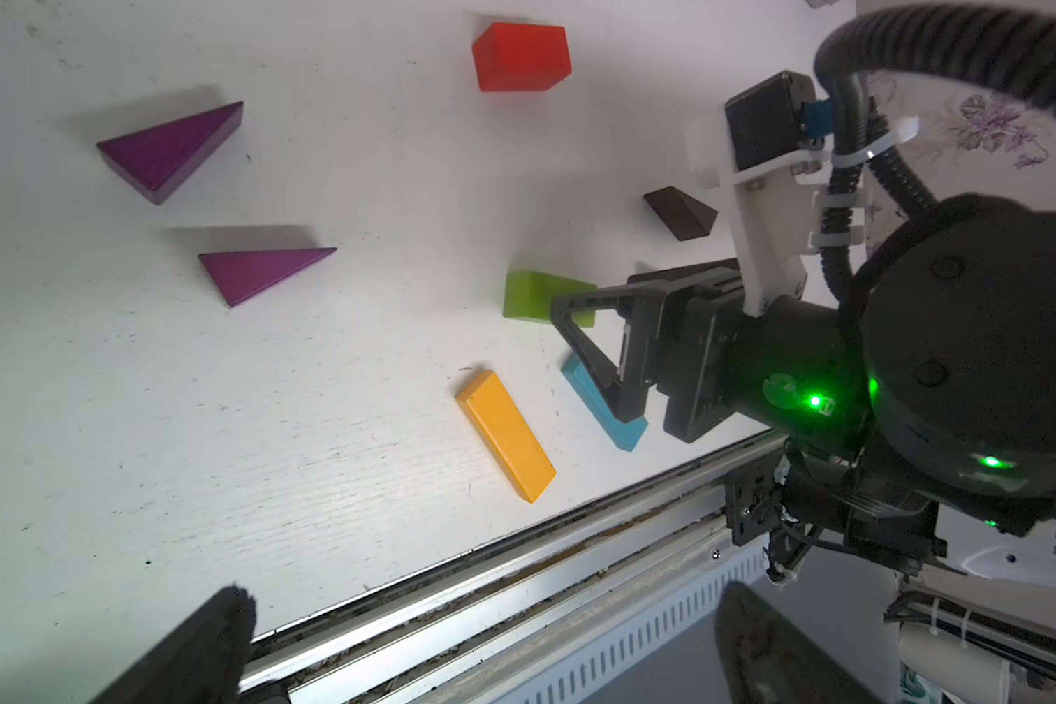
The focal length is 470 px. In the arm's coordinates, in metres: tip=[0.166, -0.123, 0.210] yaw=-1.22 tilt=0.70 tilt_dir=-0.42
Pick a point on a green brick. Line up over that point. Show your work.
Green brick: at (531, 289)
Going straight down, the gripper lands at: (305, 443)
Offset right in the image ≈ 0.140 m
Offset up in the image ≈ 0.087 m
Image right, in the arm's axes = (cos(yaw), sin(yaw)) = (cos(-1.22), sin(-1.22)) = (0.344, -0.939)
Image up, in the arm's axes = (-sin(yaw), cos(yaw)) = (0.939, 0.344)
Move = offset right × image right + offset up × image up = 0.140 × (0.344, -0.939) + 0.087 × (0.939, 0.344) = (0.130, -0.102) m
New position = tip + move = (0.166, -0.123) + (0.130, -0.102) = (0.296, -0.225) m
Length of the move = √(0.130² + (-0.102)²) = 0.165 m
Already lined up (within 0.02 m)? 0.165 ≥ 0.02, so no
